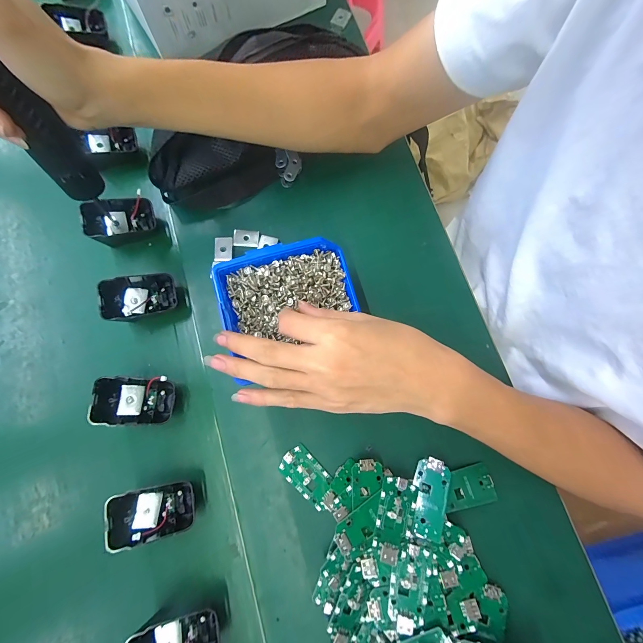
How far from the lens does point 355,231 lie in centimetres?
33.8

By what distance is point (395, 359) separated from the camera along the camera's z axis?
0.653 feet

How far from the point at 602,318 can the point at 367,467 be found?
0.22 metres

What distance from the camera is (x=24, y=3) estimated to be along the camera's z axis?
164 mm

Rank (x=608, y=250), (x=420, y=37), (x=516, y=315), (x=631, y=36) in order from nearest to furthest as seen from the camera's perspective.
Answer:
(x=631, y=36) → (x=608, y=250) → (x=420, y=37) → (x=516, y=315)

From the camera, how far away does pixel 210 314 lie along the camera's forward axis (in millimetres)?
323

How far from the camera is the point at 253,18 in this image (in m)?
0.38

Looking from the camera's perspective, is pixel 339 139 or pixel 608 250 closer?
pixel 608 250

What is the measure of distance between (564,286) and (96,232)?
1.515 ft

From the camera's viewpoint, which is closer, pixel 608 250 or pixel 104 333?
pixel 608 250

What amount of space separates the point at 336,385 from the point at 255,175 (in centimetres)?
26.8

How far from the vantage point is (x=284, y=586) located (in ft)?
0.87

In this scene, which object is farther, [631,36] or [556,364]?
[556,364]

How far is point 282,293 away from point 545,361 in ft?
0.88

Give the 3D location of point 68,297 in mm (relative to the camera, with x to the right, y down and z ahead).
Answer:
(-287, -28, 335)

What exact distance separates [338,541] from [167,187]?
388 mm

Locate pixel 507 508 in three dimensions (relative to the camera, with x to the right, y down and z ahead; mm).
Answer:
(179, 179, 283)

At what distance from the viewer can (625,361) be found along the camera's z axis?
0.676 ft

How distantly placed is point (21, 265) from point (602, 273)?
560mm

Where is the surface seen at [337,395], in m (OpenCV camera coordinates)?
(0.011, 0.053, 0.210)

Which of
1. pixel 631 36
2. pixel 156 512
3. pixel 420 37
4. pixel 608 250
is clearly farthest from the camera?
pixel 156 512

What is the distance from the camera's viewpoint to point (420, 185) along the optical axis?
334mm

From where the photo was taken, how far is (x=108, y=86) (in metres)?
0.20
